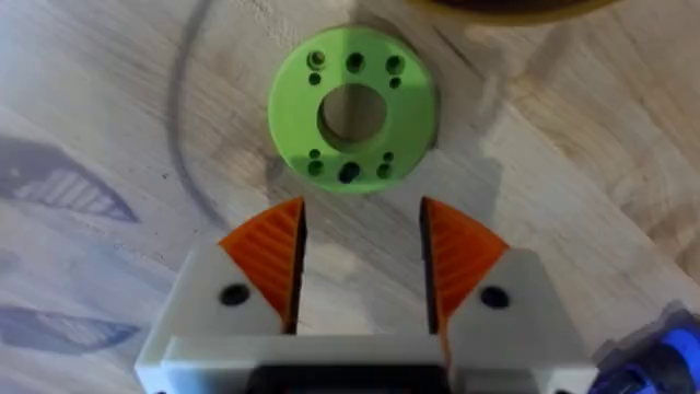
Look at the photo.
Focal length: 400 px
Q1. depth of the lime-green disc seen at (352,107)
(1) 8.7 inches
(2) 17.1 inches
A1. 1

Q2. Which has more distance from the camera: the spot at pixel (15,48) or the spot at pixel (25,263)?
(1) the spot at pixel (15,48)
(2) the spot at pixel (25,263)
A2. 2

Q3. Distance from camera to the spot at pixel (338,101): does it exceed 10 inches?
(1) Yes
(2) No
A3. 2

